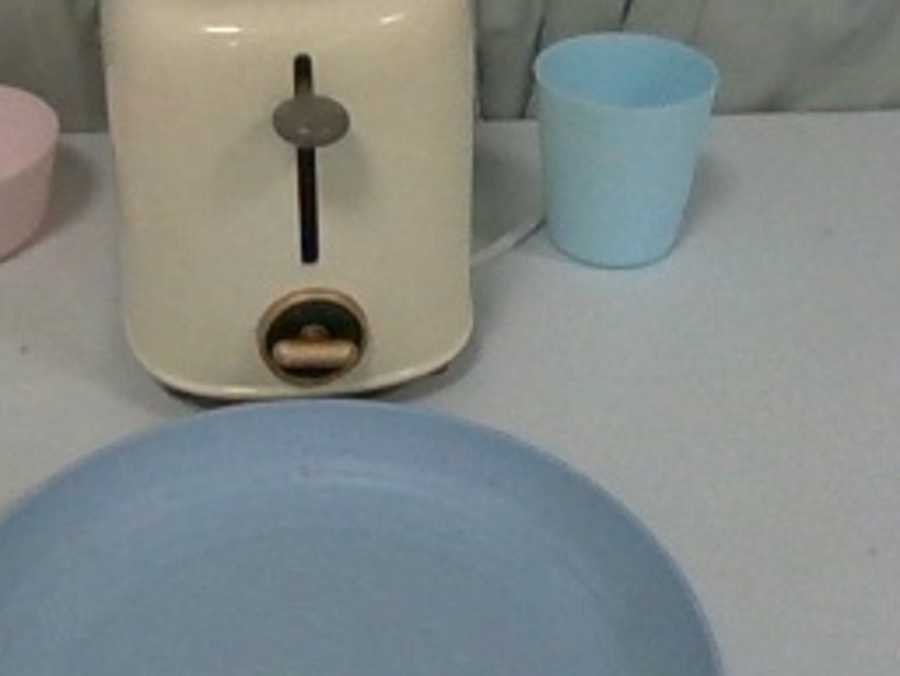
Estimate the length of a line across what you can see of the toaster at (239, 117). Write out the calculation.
True size ≈ 12.5 cm
Edges: (109, 123), (470, 108)
Apparent size = √((470 - 109)² + (123 - 108)²) = 361 px
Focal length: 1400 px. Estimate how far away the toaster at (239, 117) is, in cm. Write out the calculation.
Distance from the camera = focal length · true size / apparent size = 1400 · 12.5 / 361 = 48.5 cm
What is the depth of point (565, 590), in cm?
43.1
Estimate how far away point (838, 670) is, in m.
0.413
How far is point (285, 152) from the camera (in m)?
0.467
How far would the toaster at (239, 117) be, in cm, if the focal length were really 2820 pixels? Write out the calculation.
Distance from the camera = focal length · true size / apparent size = 2820 · 12.5 / 361 = 97.6 cm
